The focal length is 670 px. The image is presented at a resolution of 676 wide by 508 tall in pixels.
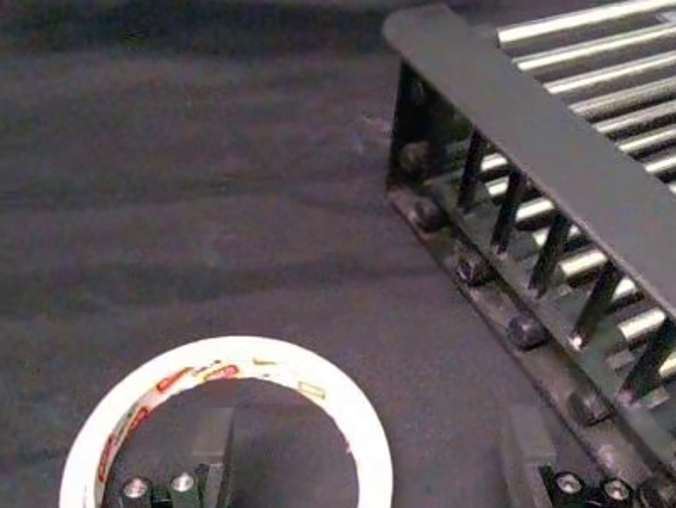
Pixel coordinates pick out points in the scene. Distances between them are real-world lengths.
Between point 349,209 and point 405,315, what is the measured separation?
0.198 ft

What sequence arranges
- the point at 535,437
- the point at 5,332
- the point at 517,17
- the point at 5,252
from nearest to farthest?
the point at 535,437 → the point at 5,332 → the point at 5,252 → the point at 517,17

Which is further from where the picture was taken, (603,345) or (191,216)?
(191,216)

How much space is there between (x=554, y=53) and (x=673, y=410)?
143mm

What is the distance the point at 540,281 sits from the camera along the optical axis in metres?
0.224

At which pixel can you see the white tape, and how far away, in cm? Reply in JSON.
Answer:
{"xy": [123, 425], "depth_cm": 20.7}

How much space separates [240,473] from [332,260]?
0.093m

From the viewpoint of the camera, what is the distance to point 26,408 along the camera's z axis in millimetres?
216

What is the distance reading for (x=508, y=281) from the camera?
0.235m

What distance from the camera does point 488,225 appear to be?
0.829 ft

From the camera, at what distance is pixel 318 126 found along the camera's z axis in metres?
0.329

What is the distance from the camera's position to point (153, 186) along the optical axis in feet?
0.966

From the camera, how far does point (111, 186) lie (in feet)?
0.964

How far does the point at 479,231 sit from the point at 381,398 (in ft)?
0.237

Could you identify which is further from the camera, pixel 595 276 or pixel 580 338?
pixel 595 276

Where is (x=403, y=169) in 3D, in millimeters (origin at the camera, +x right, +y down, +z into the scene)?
(27, -36, 278)

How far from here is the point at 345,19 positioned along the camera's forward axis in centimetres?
41.2

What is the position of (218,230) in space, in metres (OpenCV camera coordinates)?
(-0.049, -0.010, 0.276)
